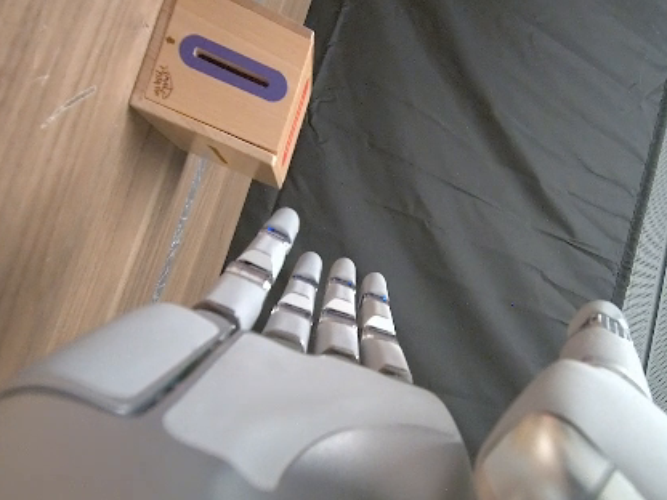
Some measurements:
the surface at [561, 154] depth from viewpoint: 28.8 in
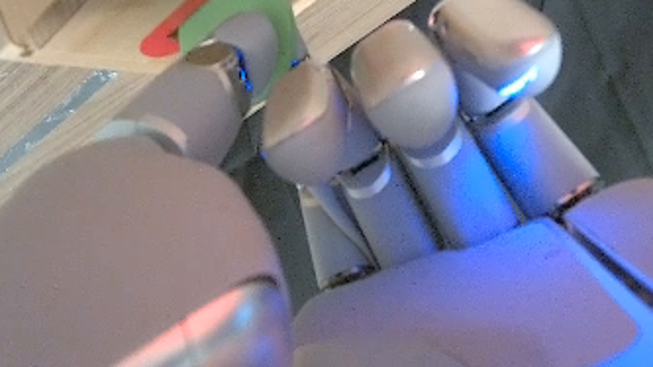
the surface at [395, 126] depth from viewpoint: 3.0 in
